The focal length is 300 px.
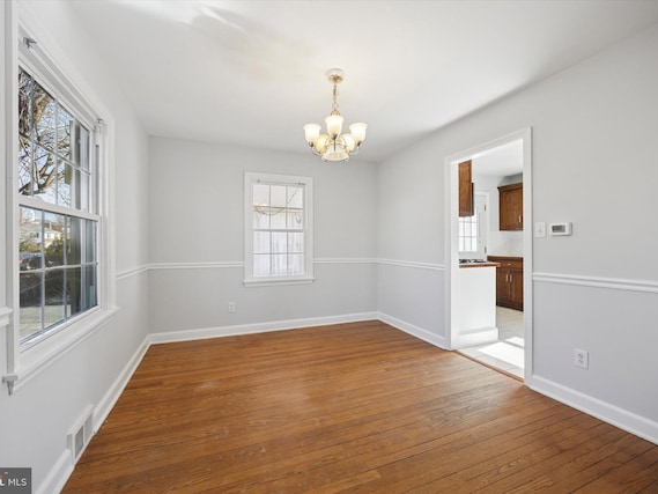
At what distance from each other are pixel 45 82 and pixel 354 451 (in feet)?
8.42

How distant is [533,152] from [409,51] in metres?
1.35

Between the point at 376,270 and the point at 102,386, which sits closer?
the point at 102,386

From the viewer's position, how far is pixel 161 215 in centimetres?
361

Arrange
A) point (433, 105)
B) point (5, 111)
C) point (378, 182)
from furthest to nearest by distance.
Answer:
point (378, 182), point (433, 105), point (5, 111)

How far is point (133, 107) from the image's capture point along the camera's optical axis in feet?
9.27

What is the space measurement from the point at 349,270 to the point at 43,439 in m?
3.73

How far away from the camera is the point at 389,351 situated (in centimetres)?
339

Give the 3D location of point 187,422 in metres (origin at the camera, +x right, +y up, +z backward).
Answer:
(-0.95, -1.18, -1.99)

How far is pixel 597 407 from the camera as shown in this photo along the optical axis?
213 centimetres

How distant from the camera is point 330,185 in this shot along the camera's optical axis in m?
4.48

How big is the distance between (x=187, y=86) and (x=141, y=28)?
2.21 feet

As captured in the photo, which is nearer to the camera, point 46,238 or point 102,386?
point 46,238

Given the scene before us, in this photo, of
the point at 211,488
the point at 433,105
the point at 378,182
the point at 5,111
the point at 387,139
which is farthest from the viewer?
the point at 378,182

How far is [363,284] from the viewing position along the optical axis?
15.5ft

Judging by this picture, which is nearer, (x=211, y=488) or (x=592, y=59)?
(x=211, y=488)

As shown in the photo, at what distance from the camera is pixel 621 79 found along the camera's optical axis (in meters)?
2.00

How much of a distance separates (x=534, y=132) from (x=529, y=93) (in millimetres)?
338

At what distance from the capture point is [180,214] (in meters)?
3.69

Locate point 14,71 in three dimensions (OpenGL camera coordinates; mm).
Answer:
(-1199, 670, -1108)

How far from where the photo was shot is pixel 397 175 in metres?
4.32

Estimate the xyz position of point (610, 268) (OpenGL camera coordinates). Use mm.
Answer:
(1896, -148, -2075)

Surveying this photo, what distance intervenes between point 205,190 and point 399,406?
325 cm
